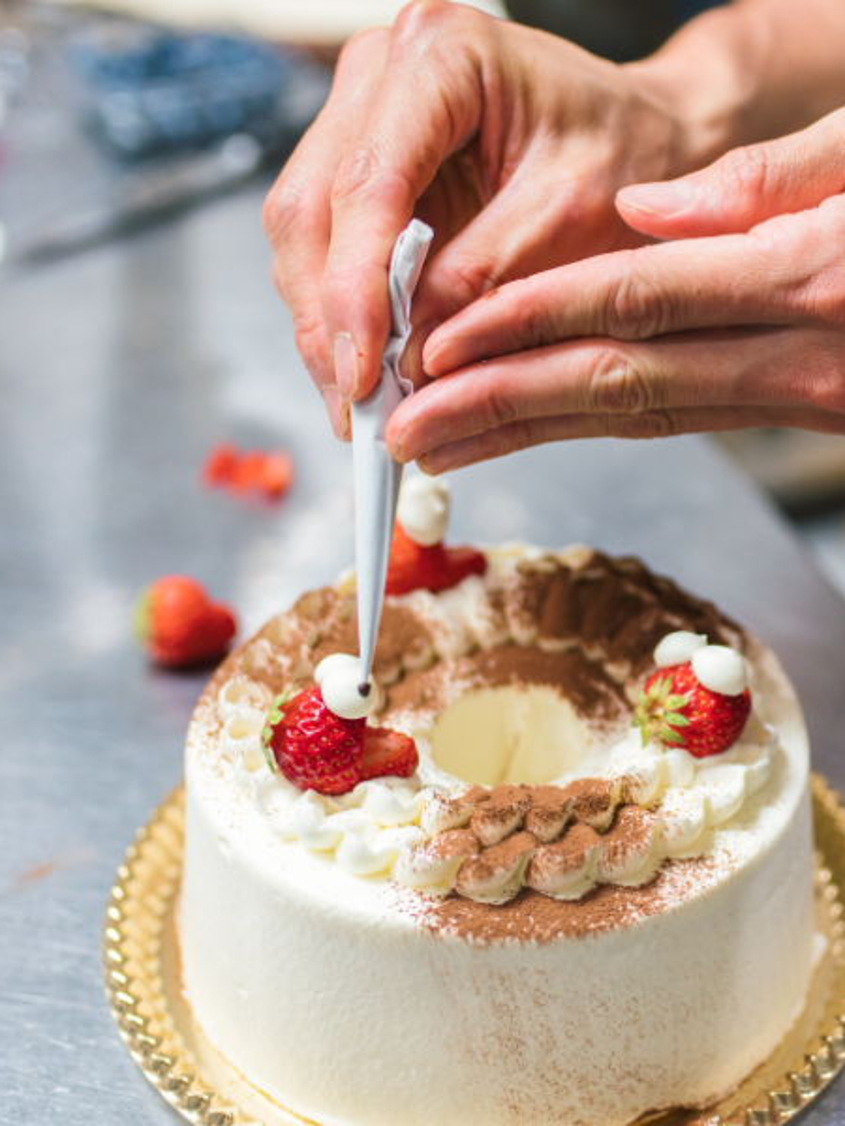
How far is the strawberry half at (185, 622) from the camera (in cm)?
76.2
